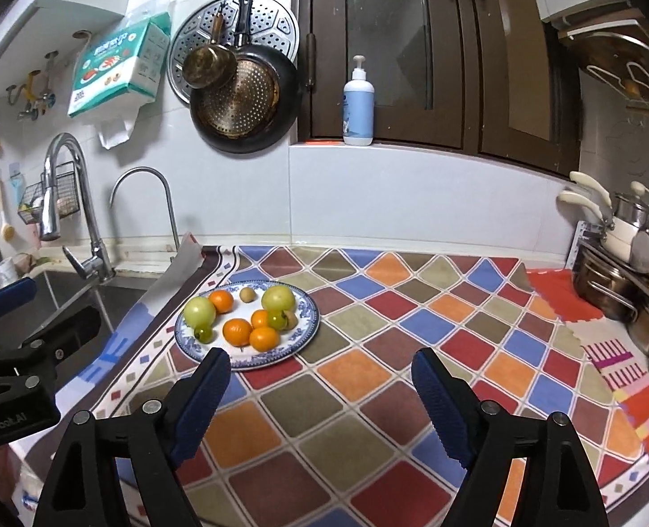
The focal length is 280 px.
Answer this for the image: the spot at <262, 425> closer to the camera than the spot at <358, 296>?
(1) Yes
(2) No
(1) Yes
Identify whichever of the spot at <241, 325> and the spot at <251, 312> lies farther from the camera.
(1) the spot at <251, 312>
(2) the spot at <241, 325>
(1) the spot at <251, 312>
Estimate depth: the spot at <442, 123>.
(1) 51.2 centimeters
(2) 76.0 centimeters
(1) 51.2 centimeters
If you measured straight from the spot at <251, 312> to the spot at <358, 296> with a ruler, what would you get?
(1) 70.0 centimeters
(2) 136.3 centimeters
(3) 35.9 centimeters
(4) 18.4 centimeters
(4) 18.4 centimeters
